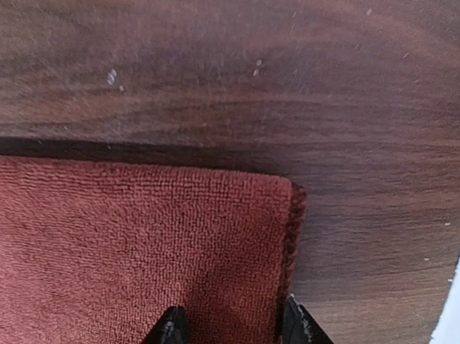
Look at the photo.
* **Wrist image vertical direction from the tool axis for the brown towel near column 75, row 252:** Up
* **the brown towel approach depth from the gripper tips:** 1 cm
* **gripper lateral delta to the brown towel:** 6 cm to the left
